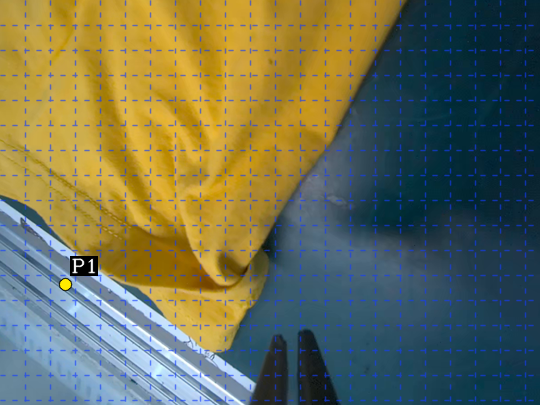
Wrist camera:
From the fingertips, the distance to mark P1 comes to 20.2 cm.
